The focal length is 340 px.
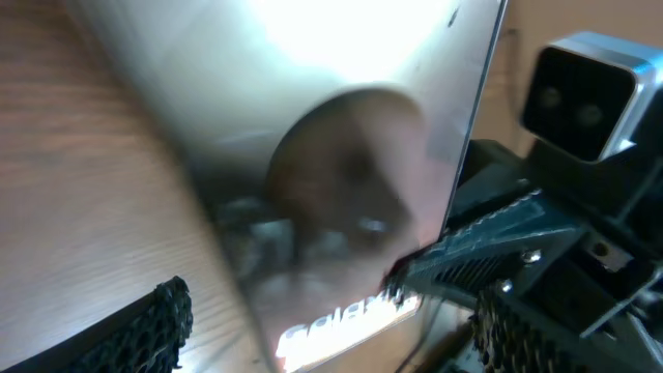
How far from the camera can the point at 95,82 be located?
0.249 m

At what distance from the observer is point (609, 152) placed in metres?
0.129

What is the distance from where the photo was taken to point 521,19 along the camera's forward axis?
2.589 ft

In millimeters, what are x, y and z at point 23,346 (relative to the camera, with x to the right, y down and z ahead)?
(-205, 105, 220)

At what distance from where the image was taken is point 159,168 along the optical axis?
27.6 centimetres

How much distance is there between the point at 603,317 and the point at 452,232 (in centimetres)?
7.8

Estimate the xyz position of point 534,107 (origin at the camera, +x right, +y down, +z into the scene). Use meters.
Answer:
(0.091, -0.036, 0.151)

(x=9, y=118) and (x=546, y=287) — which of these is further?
(x=9, y=118)

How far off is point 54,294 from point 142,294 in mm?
55

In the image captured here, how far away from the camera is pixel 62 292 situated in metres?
0.234

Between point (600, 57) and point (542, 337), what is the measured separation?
0.368 feet

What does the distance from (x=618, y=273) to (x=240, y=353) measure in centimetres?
29.9

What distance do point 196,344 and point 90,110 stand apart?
0.208 m

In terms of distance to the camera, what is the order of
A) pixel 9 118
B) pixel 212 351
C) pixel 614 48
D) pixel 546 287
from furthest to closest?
1. pixel 212 351
2. pixel 9 118
3. pixel 546 287
4. pixel 614 48

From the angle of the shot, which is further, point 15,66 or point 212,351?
point 212,351

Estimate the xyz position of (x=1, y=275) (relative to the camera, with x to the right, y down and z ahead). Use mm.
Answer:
(-214, 57, 215)

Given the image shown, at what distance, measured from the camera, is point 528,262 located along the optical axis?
5.60 inches

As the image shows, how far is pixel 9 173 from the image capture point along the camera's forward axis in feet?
0.716

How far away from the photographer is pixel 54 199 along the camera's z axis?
232 millimetres

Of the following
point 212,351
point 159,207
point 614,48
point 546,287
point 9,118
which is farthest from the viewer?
point 212,351

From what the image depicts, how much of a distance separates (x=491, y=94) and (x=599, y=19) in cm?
30.1

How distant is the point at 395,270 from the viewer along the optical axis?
0.421ft

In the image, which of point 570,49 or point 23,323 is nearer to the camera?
point 570,49
